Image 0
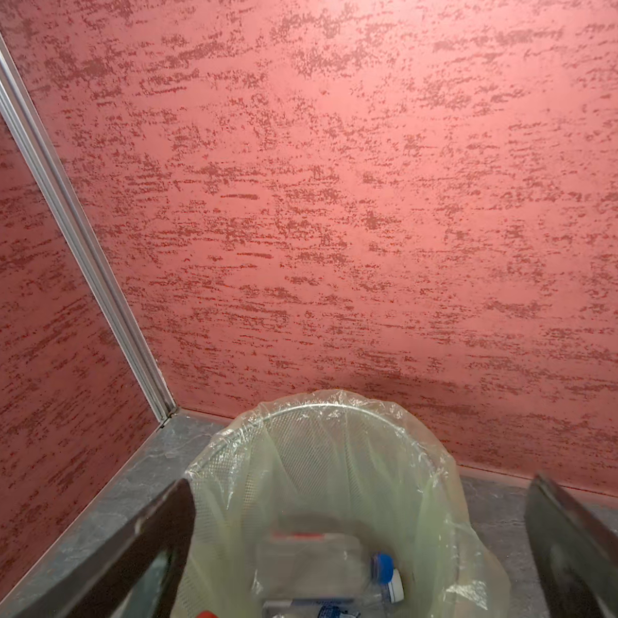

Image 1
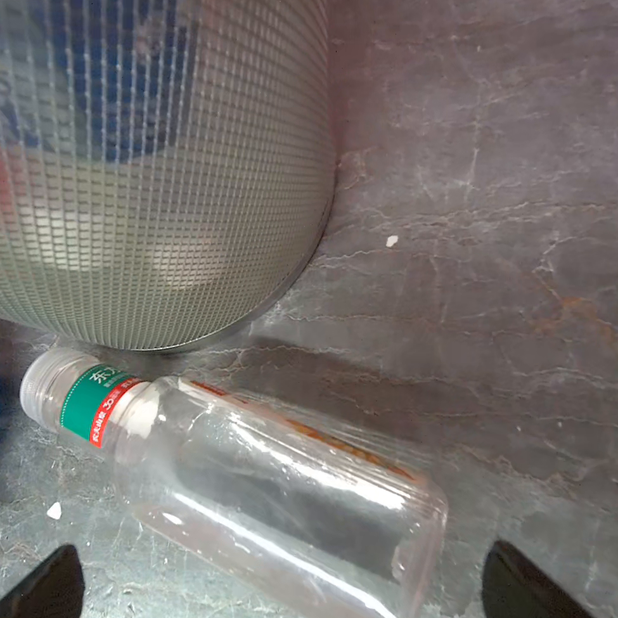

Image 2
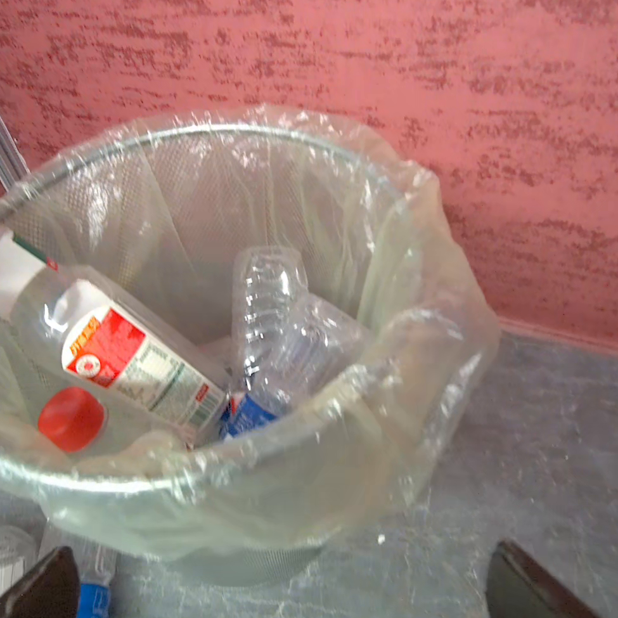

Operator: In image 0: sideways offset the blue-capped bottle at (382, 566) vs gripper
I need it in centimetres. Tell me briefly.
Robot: Best guess: 4 cm to the right.
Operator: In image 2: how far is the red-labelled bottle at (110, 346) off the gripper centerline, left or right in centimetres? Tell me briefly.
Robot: It comes to 10 cm to the left.
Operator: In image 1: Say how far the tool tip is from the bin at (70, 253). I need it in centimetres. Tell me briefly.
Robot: My estimate: 11 cm.
